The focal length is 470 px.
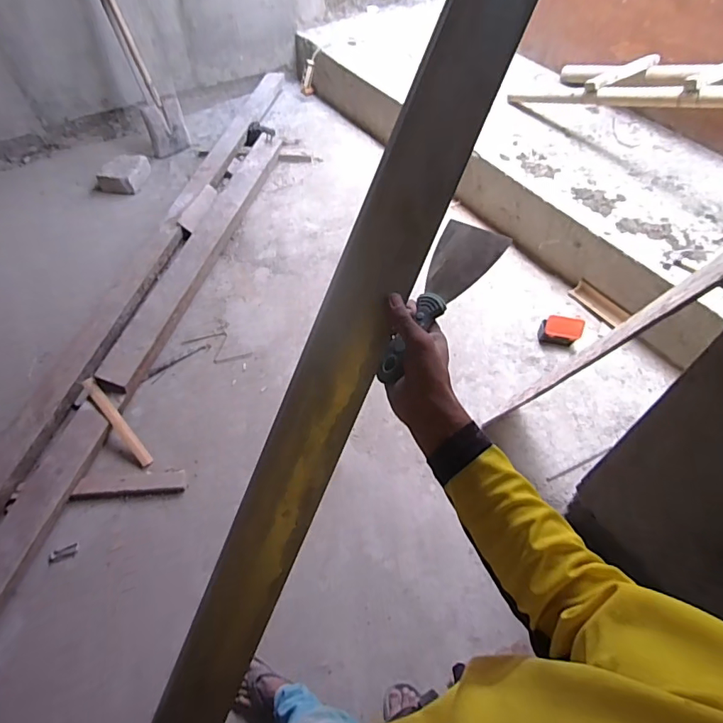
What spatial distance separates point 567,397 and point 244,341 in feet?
3.90

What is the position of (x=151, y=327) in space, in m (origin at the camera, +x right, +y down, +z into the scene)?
(-0.761, -0.124, 1.677)

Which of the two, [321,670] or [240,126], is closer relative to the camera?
[321,670]

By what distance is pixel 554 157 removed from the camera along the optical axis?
6.624 feet

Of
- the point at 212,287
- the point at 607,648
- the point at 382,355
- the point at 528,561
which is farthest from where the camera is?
the point at 212,287

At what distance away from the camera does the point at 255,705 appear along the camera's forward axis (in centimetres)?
117.5

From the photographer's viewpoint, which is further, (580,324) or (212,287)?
(212,287)

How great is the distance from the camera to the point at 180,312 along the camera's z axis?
1816mm

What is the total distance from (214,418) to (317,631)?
2.456 ft

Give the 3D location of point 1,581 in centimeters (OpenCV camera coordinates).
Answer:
(-98.6, 60.1, 126.5)

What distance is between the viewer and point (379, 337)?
477mm

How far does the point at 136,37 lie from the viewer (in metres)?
2.21

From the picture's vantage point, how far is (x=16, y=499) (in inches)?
54.56

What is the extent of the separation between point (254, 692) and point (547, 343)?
1.45 metres

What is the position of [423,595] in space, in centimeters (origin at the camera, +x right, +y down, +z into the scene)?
(17.5, 66.4, 135.8)

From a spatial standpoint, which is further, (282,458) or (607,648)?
(282,458)

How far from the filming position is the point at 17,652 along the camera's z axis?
1244mm

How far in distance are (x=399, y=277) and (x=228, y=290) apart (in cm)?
163.5

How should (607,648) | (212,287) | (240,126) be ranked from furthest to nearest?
(240,126)
(212,287)
(607,648)

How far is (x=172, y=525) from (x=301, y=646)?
522 mm

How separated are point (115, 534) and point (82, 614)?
217mm

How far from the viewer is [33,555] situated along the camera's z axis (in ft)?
4.31

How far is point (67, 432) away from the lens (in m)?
1.48
